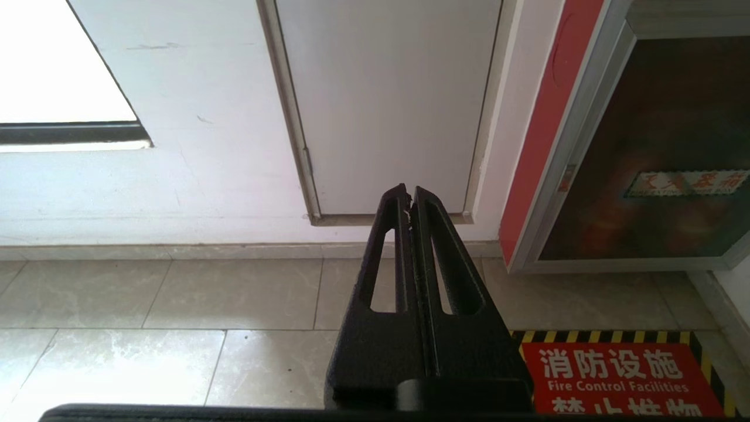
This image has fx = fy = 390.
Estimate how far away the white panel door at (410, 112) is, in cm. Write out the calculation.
Physical size ≈ 53.4 cm
Edge pixels: (285, 112), (480, 112)
Size in the image = 480 − 285 = 195 px
Distance = focal length × physical size ÷ size in the image = 390 × 53.4 ÷ 195 = 106.8 cm
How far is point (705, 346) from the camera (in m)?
1.183
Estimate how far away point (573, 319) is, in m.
1.259
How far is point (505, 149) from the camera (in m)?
1.092
